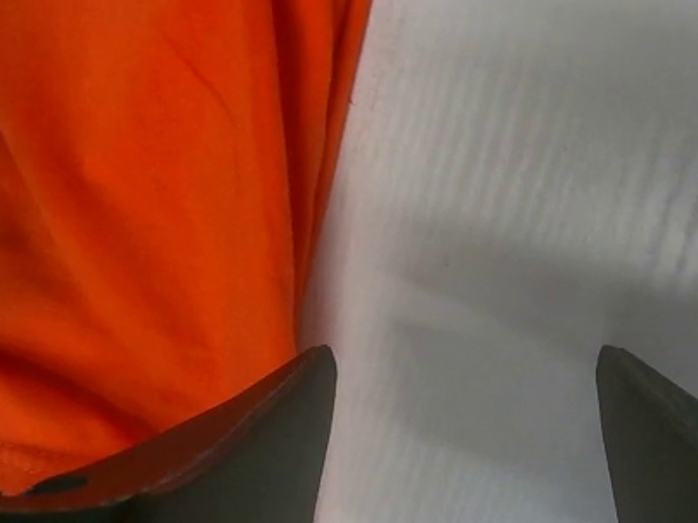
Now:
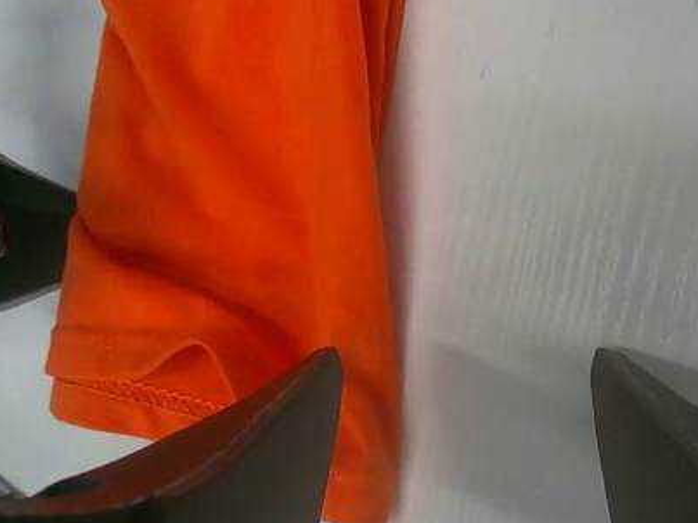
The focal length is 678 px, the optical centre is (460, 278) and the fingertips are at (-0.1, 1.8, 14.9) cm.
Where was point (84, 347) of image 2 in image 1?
out of view
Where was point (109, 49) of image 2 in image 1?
out of view
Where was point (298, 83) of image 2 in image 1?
[213, 215]
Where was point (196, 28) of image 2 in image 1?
[85, 112]
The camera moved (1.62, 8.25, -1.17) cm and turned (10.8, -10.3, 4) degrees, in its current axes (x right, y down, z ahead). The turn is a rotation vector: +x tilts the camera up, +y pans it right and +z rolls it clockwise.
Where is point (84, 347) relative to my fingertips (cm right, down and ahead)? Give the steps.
Same point in image 1: out of view, so can't triangulate
Estimated depth ≈ 23.8 cm
Right of the camera = (x − centre x) × depth / focal length = (84 − 460) × 23.8 / 678 = -13.2 cm
Down from the camera = (y − centre y) × depth / focal length = (347 − 278) × 23.8 / 678 = 2.4 cm
Offset = (right, down, depth) − fingertips = (-13.2, 2.4, 23.8) − (-0.1, 1.8, 14.9) = (-13.1, 0.6, 8.9) cm
Would the fingertips close on that exact spot? no
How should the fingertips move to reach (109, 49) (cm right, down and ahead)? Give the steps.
Same point in image 1: out of view, so can't triangulate
Estimated depth ≈ 25.0 cm
Right of the camera = (x − centre x) × depth / focal length = (109 − 460) × 25.0 / 678 = -12.9 cm
Down from the camera = (y − centre y) × depth / focal length = (49 − 278) × 25.0 / 678 = -8.4 cm
Offset = (right, down, depth) − fingertips = (-12.9, -8.4, 25.0) − (-0.1, 1.8, 14.9) = (-12.8, -10.2, 10.1) cm
Would the fingertips close on that exact spot? no
